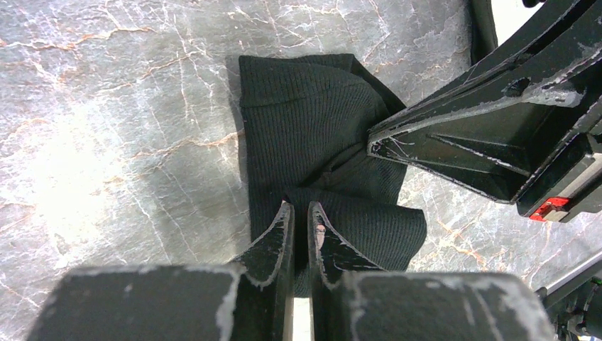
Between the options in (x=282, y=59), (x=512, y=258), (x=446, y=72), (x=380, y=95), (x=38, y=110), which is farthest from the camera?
(x=512, y=258)

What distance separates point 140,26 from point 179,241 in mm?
97

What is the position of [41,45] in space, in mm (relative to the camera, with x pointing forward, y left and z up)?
(114, 99, 47)

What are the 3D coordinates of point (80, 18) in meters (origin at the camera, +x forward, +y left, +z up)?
(0.118, 0.088, 0.059)

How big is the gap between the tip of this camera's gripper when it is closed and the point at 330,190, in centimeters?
2.3

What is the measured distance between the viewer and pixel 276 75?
0.491 ft

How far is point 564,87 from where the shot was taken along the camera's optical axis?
0.365 ft

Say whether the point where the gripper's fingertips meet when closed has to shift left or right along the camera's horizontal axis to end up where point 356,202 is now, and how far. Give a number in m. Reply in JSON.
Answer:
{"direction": "right", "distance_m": 0.028}

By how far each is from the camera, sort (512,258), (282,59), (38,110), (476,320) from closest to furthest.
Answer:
(476,320)
(38,110)
(282,59)
(512,258)

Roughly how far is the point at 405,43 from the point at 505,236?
7.97 inches

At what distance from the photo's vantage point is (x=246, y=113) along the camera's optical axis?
15.0 cm

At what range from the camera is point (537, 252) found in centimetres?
30.9

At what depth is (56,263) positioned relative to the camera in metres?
0.125

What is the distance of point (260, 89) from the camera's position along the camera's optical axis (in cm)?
14.9

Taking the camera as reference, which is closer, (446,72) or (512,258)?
(446,72)

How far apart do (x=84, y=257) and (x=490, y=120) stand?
18.9 centimetres

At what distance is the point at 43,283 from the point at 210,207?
7.2 centimetres

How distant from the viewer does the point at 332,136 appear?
0.540 feet

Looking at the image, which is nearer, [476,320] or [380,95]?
[476,320]

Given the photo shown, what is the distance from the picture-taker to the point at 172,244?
145 mm

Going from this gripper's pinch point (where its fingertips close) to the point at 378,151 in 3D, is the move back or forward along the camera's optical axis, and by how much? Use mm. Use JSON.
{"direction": "forward", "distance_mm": 23}

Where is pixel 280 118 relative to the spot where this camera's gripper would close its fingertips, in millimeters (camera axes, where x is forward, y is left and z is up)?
(0, 10, 44)

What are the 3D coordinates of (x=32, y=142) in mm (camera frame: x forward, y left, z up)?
(117, 105, 11)

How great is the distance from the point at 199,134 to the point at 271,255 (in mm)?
83

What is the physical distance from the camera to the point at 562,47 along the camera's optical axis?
108 millimetres

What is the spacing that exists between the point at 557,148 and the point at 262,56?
13.7cm

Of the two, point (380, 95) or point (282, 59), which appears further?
point (380, 95)
